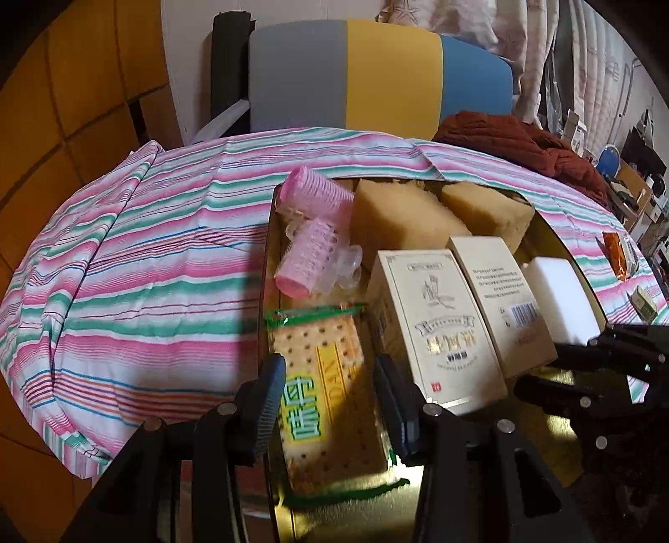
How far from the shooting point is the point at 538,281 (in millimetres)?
154

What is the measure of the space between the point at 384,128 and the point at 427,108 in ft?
0.656

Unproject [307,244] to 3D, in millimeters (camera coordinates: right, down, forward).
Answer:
(-16, -34, 184)

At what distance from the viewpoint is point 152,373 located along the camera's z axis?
0.153 m

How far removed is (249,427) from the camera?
0.230ft

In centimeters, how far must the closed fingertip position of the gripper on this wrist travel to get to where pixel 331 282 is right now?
6.1

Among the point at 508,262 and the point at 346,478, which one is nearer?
the point at 346,478

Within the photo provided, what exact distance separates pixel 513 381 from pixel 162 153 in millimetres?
693

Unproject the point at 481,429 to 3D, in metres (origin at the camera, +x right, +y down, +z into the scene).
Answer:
(0.051, 0.046, 0.066)

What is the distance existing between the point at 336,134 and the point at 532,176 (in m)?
0.456

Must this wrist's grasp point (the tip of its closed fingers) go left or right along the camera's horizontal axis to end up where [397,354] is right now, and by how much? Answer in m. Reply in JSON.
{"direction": "right", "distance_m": 0.034}

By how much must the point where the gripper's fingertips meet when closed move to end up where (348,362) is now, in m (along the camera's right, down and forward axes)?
(0.010, 0.001, -0.006)

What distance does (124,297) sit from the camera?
198 mm

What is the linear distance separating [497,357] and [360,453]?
0.276ft

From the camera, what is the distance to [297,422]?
0.354 ft

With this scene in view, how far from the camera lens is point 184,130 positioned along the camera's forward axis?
104.0 cm

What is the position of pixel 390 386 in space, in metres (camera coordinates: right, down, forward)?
(0.023, 0.036, 0.089)

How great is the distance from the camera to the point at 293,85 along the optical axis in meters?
0.720

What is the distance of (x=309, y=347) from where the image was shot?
0.424 ft

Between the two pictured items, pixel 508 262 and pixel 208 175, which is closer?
pixel 508 262

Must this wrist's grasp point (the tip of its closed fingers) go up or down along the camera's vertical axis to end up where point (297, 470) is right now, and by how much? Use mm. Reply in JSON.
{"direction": "down", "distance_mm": 47}

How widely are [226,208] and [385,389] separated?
0.876 feet

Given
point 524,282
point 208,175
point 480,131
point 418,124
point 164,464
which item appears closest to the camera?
point 164,464

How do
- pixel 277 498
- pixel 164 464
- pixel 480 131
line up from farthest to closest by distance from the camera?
pixel 480 131
pixel 277 498
pixel 164 464

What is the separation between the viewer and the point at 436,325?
4.67 inches

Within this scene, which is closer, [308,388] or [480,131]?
[308,388]
